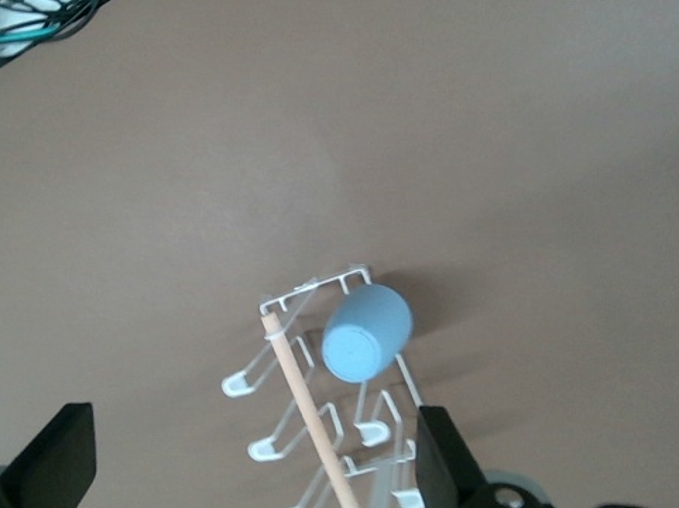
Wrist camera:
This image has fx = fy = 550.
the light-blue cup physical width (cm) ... 6.4
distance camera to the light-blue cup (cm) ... 47.7
